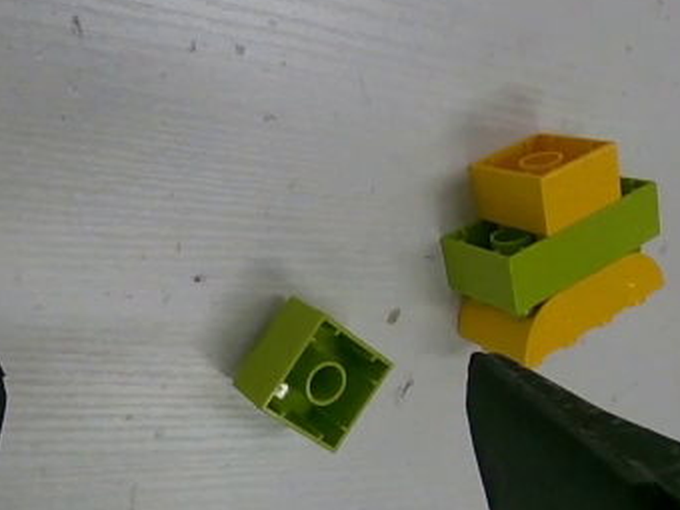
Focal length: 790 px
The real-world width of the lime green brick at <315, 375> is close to 1.4 inches.
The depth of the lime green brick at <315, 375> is 9.0 inches.
